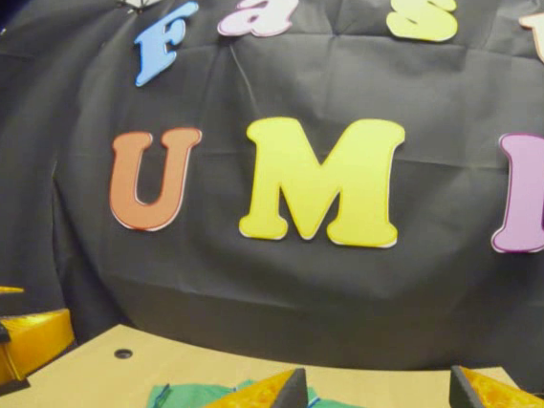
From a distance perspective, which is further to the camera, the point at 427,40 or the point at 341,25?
the point at 341,25

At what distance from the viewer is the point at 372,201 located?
0.615 meters

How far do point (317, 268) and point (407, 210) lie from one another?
0.238 m

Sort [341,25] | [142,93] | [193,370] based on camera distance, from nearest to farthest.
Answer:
[193,370]
[341,25]
[142,93]

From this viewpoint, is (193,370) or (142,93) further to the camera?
(142,93)

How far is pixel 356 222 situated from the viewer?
2.040 feet

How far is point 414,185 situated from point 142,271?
71.5 cm

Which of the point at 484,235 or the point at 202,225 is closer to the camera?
the point at 484,235

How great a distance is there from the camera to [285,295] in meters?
0.661

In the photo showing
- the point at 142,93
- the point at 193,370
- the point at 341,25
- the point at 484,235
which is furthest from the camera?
the point at 142,93

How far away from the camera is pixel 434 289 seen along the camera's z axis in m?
0.560

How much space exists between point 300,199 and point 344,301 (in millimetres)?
269

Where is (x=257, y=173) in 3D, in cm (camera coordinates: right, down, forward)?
(-3.5, -7.8, 70.0)

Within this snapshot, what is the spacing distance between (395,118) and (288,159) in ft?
0.849

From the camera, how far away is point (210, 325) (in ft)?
2.369

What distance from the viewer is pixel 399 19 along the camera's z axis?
2.158 ft

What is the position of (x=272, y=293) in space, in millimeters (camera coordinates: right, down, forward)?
(-5, 226, 670)

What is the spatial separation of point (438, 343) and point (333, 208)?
0.437m

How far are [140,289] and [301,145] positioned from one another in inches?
23.44

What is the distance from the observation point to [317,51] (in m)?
0.700

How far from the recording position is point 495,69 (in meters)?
0.564

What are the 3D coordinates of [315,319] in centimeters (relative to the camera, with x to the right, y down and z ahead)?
(8.6, 29.3, 64.3)

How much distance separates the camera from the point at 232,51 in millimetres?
755
